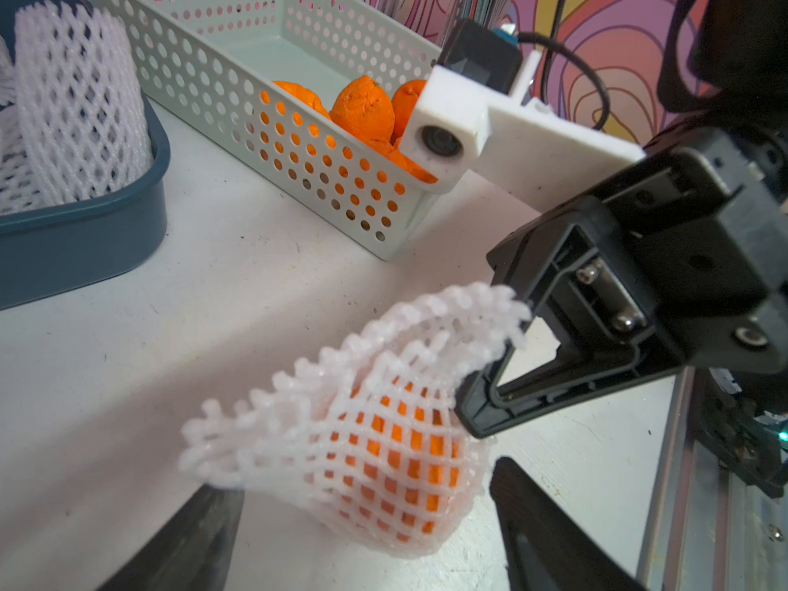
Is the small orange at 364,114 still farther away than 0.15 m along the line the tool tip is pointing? yes
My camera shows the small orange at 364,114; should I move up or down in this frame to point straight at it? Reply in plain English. Up, in the image.
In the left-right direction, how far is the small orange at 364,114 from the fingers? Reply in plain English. That's 0.004 m to the left.
